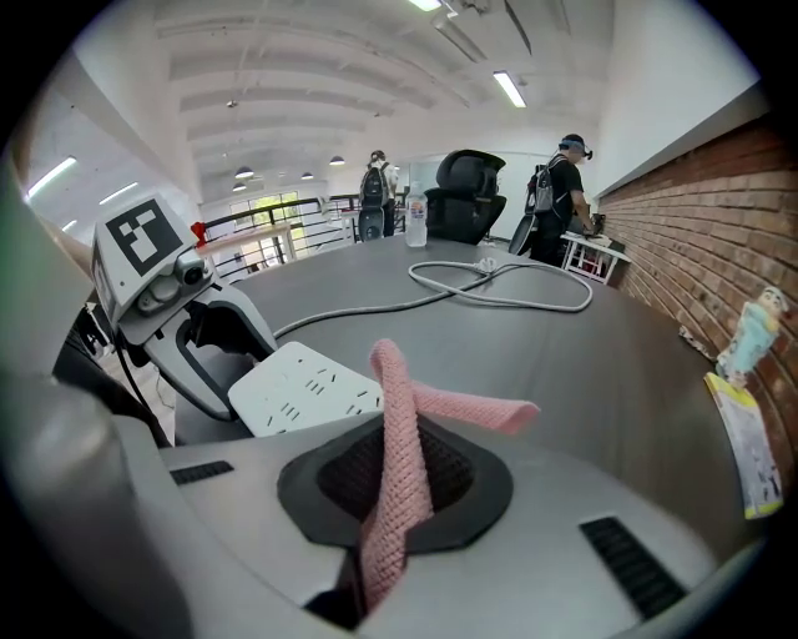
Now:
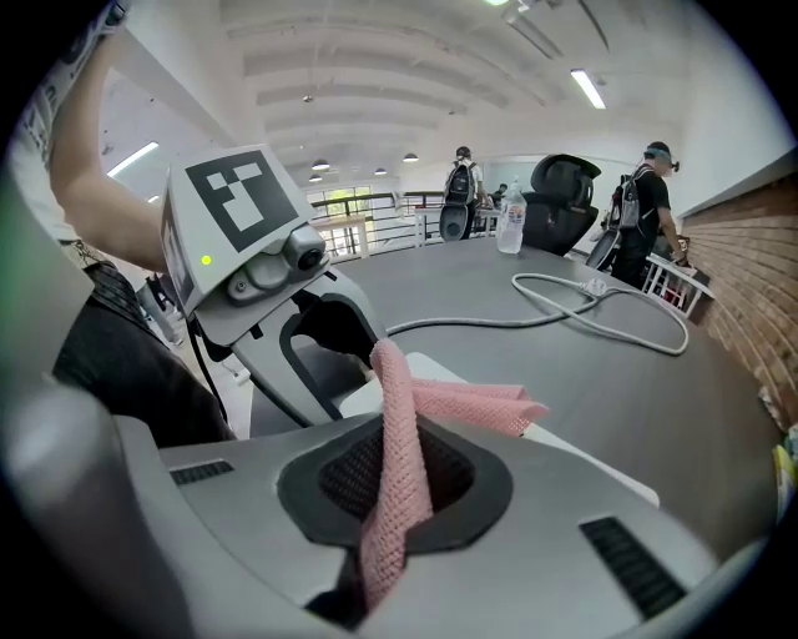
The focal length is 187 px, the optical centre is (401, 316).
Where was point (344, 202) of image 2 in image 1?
[269, 211]
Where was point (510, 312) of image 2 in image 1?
[399, 297]
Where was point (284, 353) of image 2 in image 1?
[180, 350]
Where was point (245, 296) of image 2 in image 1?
[149, 308]
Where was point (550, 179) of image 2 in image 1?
[454, 173]
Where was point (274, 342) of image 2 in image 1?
[172, 342]
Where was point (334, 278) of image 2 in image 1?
[220, 289]
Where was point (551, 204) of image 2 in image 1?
[460, 197]
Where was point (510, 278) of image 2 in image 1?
[408, 268]
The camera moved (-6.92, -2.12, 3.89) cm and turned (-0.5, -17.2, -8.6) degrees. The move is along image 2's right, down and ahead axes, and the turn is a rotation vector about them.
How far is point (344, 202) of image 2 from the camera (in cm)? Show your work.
Same point in image 1: (269, 211)
Lens distortion: too large to triangulate
Estimated depth ≈ 246.1 cm
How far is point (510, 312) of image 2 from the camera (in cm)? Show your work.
Same point in image 1: (399, 297)
Lens distortion: too large to triangulate
Estimated depth ≈ 25.3 cm
